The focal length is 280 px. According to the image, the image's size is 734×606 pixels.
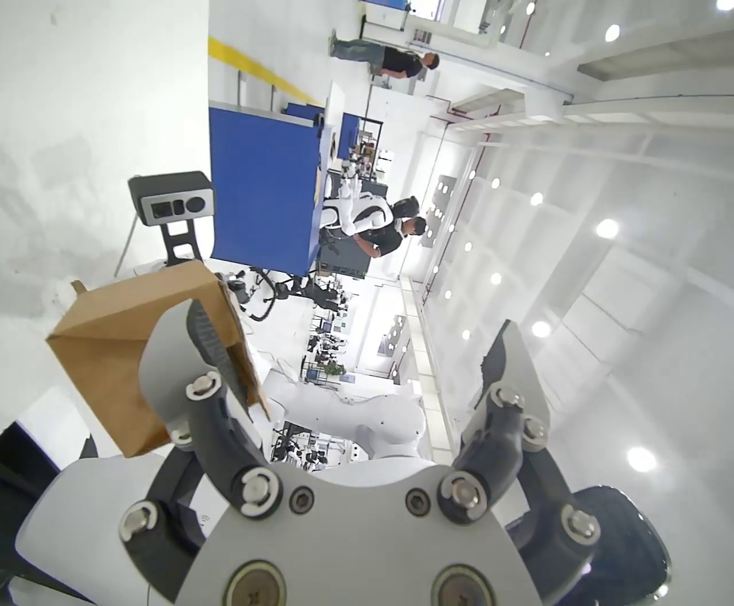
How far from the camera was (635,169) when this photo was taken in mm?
3544

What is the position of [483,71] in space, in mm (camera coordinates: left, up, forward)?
(-2171, 4114, 4479)

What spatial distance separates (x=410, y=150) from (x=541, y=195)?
137.38 inches

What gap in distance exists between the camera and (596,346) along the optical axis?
381.5 centimetres

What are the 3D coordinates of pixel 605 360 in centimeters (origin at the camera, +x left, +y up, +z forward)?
(-345.8, -70.1, 364.3)

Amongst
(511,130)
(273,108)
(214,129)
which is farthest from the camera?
(511,130)

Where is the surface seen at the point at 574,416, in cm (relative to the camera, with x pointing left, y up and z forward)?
(-328.4, -160.8, 397.6)

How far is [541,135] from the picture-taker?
5.224 metres

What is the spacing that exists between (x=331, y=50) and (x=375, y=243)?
10.326ft

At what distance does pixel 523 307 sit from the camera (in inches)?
200.81

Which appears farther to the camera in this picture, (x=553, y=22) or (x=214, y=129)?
(x=553, y=22)

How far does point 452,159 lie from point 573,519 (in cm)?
852.2

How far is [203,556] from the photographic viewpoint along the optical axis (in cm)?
4.9

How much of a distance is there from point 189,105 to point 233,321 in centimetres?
48.7

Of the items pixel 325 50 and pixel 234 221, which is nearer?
pixel 234 221

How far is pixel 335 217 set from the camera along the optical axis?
2409 mm

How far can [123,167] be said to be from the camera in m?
0.339

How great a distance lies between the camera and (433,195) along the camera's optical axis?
7498 mm

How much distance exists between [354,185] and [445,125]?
636.0cm

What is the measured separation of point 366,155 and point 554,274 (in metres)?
3.744

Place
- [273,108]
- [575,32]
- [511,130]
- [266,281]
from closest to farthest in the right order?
[273,108] → [266,281] → [575,32] → [511,130]

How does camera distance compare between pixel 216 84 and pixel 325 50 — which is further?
pixel 325 50

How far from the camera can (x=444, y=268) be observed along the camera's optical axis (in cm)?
772.9
